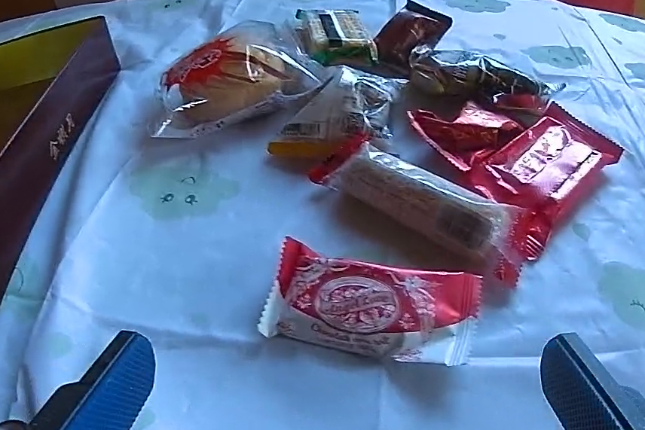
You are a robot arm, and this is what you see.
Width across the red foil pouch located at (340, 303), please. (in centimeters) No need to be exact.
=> Probably around 4 centimeters.
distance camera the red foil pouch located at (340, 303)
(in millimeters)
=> Maybe 191 millimeters.
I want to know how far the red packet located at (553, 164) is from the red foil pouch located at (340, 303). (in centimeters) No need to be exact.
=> approx 15 centimeters
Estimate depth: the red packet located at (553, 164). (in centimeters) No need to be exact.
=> 25 centimeters, roughly.
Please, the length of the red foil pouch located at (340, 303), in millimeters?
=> It's about 89 millimeters long.
